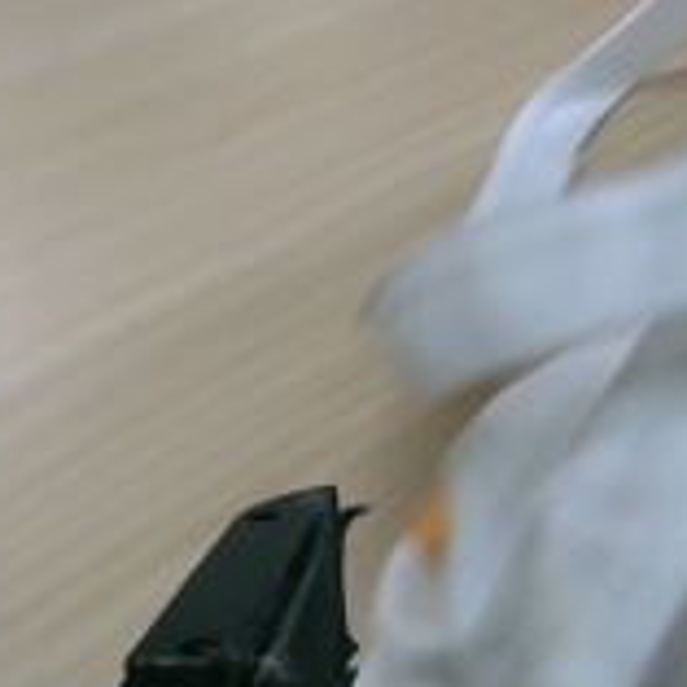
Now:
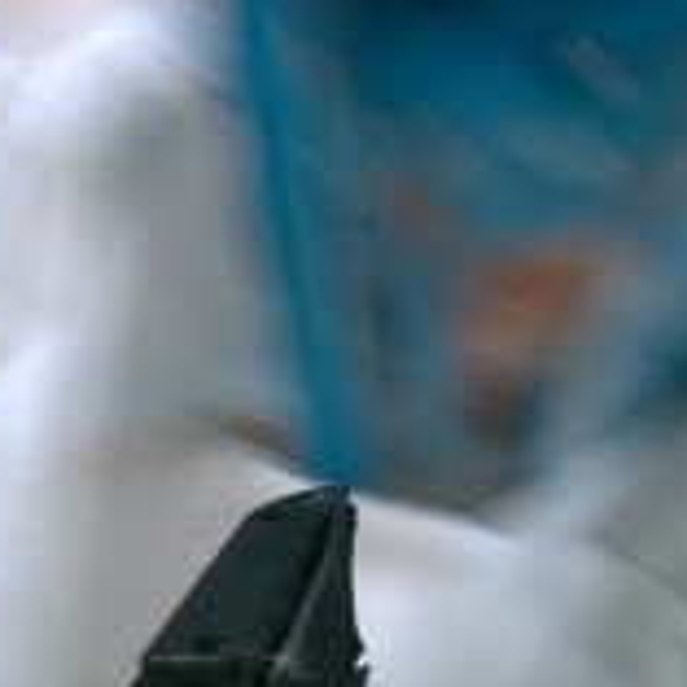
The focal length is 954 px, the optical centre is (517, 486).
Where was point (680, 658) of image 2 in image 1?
out of view
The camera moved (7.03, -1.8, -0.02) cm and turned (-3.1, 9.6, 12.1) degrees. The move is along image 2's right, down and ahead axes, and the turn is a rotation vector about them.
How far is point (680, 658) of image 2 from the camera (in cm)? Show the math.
Same point in image 1: out of view, so can't triangulate
Depth ≈ 20.8 cm
